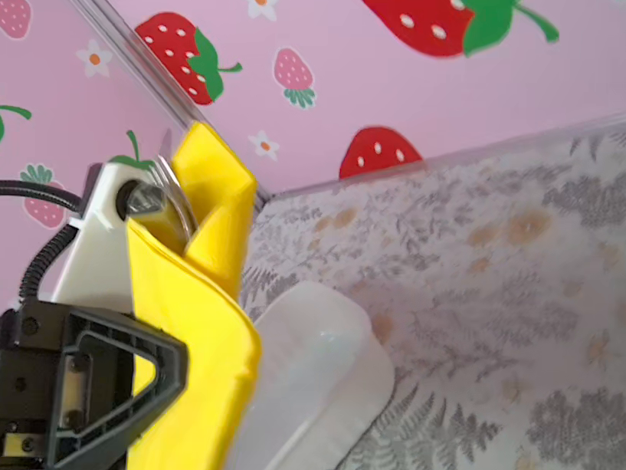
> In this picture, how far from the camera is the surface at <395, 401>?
That's 0.487 metres.
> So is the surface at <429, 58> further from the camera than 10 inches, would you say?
Yes.
